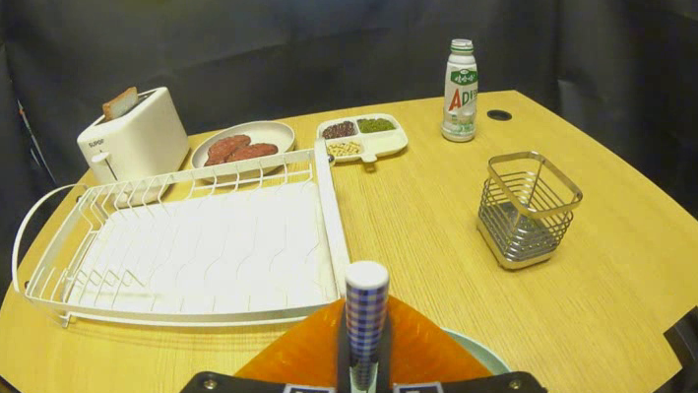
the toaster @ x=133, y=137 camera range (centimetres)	40.7
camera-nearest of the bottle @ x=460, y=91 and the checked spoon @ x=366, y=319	checked spoon
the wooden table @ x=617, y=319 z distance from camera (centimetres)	20.4
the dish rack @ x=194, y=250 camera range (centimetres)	36.7
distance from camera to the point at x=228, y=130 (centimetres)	62.5
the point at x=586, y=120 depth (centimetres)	76.3
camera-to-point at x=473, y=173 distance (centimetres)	45.6
